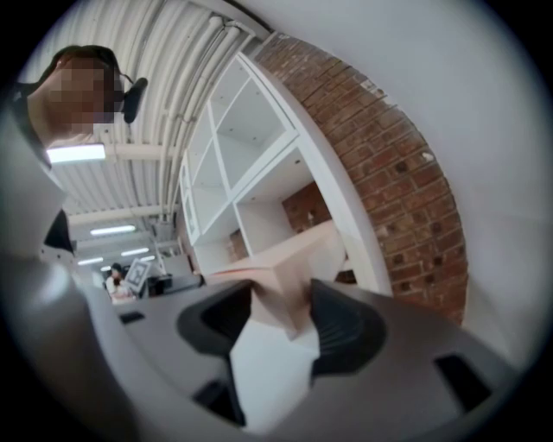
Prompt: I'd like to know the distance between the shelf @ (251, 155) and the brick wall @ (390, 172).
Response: 55.3 cm

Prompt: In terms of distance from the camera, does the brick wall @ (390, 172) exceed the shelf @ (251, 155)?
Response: no

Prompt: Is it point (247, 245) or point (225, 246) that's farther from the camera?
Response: point (225, 246)

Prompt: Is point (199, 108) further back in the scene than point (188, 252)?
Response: no

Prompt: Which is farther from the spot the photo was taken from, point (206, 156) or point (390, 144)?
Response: point (206, 156)

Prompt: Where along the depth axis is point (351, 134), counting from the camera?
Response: 41.6 cm

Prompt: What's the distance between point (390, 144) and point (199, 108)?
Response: 163.8 cm

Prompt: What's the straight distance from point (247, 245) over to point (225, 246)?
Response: 75.2 cm

